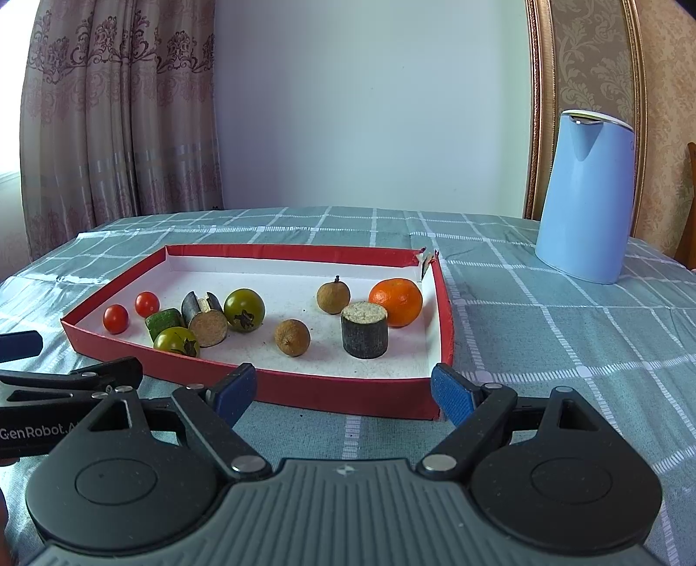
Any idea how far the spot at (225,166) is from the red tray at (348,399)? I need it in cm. I get 135.7 cm.
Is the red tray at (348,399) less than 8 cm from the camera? no
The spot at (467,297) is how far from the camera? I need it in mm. The depth is 313 mm.
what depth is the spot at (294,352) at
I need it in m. Somewhere near 0.229 m.
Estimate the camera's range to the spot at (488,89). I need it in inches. Approximately 32.0 in.
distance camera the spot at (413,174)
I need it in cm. Depth: 103.7 cm.
